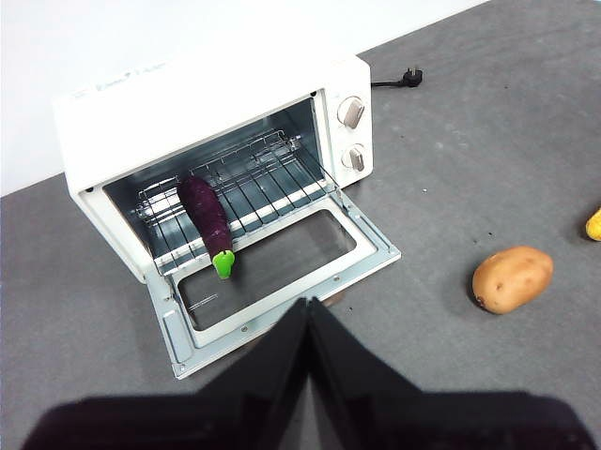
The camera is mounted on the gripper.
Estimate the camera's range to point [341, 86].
about 50.2cm

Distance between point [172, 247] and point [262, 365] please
about 51.3cm

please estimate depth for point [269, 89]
about 49.2cm

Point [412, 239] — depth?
about 58.2cm

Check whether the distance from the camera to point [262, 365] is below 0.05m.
no

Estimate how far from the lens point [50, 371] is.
about 53.2cm

